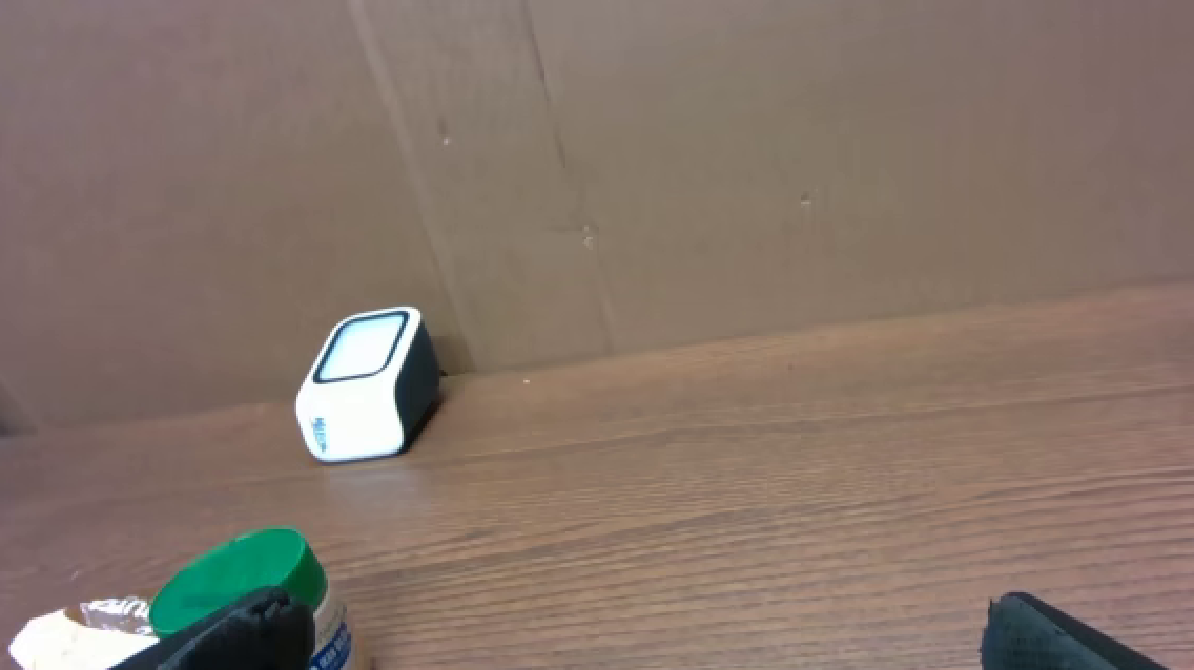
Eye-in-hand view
Does the width of the white barcode scanner exceed 6 centimetres?
Answer: yes
The white barcode scanner is fixed in place. Closer to the camera or farther from it: which way does the jar have to go to reach it?
Answer: farther
Right or left: which way would the white barcode scanner need to move to be horizontally centred in the frame?
Answer: right
Centring the jar horizontally in the frame: does it need to travel right or left?
Answer: right
Which direction on screen, down or up, brings the jar to the white barcode scanner?
Answer: up
